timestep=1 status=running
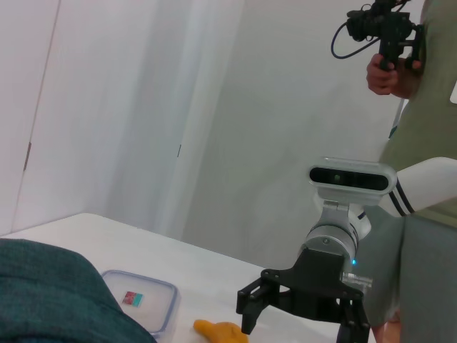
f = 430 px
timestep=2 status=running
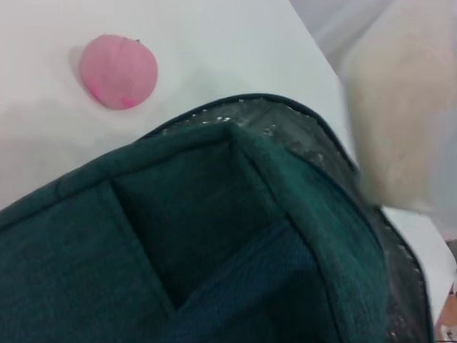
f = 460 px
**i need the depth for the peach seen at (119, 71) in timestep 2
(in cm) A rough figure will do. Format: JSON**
{"answer_cm": 39}

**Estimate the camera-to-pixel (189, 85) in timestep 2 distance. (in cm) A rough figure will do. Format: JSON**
{"answer_cm": 50}

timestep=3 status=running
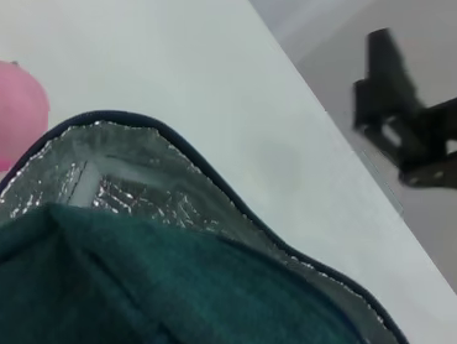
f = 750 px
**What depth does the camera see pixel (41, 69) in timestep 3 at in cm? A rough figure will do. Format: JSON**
{"answer_cm": 49}

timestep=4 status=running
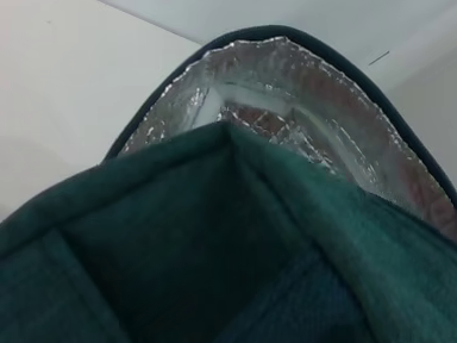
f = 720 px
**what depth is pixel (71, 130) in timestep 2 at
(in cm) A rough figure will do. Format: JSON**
{"answer_cm": 37}

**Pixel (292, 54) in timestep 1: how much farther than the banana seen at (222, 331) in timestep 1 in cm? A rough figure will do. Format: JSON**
{"answer_cm": 109}

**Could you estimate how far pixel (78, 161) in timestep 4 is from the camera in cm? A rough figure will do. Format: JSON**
{"answer_cm": 43}

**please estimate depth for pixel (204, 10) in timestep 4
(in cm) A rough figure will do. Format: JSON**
{"answer_cm": 73}

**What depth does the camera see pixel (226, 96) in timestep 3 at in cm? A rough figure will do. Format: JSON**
{"answer_cm": 67}

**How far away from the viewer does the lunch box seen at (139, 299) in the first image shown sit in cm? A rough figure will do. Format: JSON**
{"answer_cm": 57}

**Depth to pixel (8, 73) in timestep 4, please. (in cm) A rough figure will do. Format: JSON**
{"answer_cm": 42}

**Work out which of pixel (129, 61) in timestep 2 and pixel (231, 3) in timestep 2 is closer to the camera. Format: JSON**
{"answer": "pixel (129, 61) in timestep 2"}

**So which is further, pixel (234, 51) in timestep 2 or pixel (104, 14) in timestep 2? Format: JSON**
{"answer": "pixel (234, 51) in timestep 2"}

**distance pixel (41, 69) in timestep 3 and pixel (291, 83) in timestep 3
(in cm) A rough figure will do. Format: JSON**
{"answer_cm": 35}

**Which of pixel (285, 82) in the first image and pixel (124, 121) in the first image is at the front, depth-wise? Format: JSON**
{"answer": "pixel (124, 121) in the first image"}

